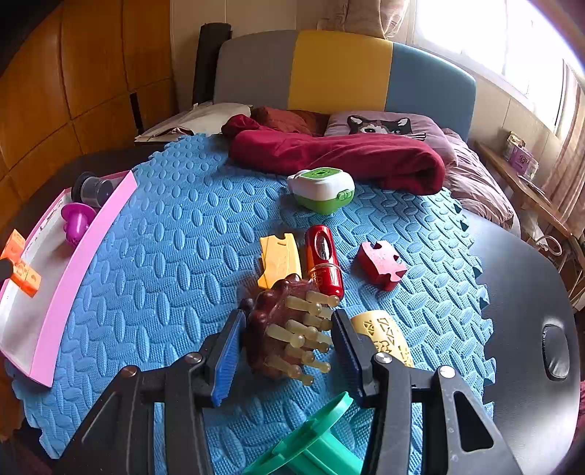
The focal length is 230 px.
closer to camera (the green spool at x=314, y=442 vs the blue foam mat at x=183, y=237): The green spool
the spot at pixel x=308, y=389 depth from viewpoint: 12 cm
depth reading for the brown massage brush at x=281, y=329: 10 cm
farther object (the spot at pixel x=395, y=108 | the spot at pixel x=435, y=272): The spot at pixel x=395, y=108
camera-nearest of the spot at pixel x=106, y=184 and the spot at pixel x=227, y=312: The spot at pixel x=227, y=312
